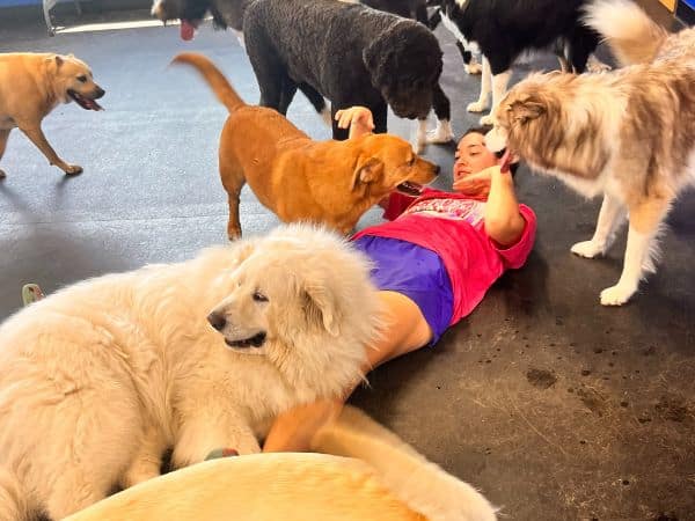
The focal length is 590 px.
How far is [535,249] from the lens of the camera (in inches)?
94.6

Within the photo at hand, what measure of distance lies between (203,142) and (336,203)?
1.91 m

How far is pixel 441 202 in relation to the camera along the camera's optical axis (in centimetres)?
235

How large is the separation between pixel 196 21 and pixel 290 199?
2427mm

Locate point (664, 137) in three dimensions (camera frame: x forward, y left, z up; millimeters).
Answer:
(1894, -1008, 393)

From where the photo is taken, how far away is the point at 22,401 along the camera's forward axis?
1.38 meters

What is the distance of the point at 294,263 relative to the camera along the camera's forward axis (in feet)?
4.86

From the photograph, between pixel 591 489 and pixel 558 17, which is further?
pixel 558 17

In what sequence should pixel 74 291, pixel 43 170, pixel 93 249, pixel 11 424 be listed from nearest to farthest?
1. pixel 11 424
2. pixel 74 291
3. pixel 93 249
4. pixel 43 170

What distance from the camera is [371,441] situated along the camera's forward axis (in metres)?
1.50

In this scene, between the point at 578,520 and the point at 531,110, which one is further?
the point at 531,110

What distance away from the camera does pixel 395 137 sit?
2.08m

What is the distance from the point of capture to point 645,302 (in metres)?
2.06

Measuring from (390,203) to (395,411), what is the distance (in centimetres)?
103

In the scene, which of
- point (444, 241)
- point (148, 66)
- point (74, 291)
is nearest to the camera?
point (74, 291)

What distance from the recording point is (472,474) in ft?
5.14

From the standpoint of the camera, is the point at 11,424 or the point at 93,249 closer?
the point at 11,424

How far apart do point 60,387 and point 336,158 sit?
1126 mm

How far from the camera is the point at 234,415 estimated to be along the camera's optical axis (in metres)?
1.55

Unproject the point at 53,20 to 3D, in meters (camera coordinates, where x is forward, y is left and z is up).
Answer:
(6.24, 3.08, 2.52)

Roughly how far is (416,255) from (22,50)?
5.18 m

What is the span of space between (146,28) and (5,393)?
17.6ft

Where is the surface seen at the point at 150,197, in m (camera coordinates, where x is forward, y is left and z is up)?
(3.16, 1.05, 0.34)
